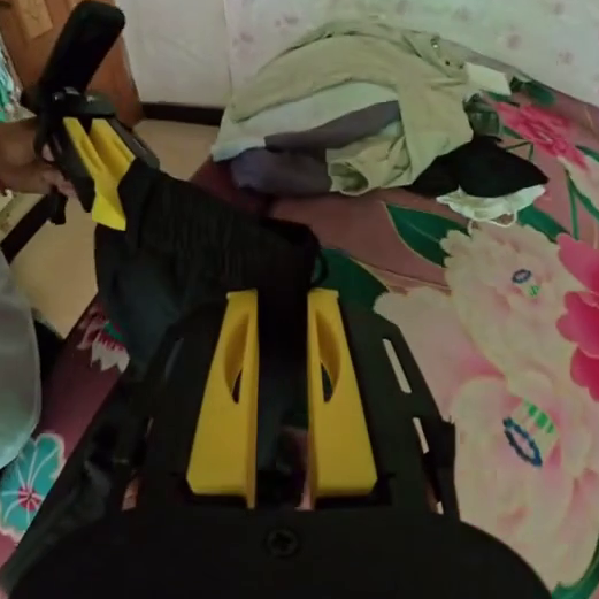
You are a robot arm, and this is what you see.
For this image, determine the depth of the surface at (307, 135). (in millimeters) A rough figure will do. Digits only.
599

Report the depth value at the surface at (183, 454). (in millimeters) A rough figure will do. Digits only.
63

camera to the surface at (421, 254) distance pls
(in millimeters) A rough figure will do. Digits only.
575

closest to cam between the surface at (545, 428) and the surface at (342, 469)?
surface at (342, 469)

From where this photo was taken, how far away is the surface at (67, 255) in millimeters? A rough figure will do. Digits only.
1516

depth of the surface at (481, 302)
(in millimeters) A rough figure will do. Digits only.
531

